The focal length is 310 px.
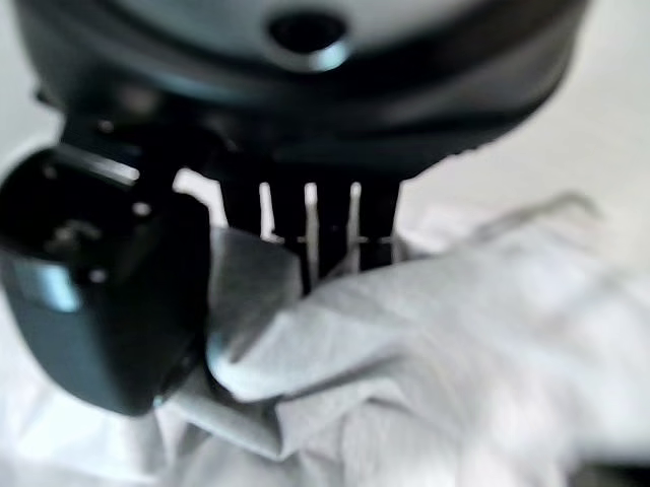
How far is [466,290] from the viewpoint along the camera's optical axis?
12.3 cm

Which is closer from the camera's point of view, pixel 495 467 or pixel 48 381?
pixel 495 467

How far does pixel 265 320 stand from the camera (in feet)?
0.31

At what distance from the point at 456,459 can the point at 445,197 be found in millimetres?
110

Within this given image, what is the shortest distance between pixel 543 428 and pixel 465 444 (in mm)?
28

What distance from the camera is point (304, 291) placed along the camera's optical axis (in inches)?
4.29

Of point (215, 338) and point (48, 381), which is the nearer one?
point (215, 338)

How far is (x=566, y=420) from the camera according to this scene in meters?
0.11

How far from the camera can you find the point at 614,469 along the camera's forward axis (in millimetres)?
103

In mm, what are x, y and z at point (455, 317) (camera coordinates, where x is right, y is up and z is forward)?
(53, -25, 123)

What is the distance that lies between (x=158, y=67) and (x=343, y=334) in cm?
8.8

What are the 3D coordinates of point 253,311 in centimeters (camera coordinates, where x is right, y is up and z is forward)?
(-2.1, -1.8, 9.3)

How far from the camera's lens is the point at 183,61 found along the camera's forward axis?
0.147ft

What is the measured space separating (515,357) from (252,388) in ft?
0.32

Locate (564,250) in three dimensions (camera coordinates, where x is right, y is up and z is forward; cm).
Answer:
(10.6, 0.2, 13.6)

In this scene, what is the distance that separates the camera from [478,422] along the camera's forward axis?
0.367 feet

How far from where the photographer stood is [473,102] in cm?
5.2

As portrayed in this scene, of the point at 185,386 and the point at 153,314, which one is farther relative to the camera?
the point at 185,386

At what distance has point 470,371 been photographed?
11.8 centimetres

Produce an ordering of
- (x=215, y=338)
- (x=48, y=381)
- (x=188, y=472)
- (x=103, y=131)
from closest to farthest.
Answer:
(x=103, y=131), (x=215, y=338), (x=188, y=472), (x=48, y=381)

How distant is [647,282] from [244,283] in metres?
0.16

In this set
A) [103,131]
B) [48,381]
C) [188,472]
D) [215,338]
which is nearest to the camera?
[103,131]
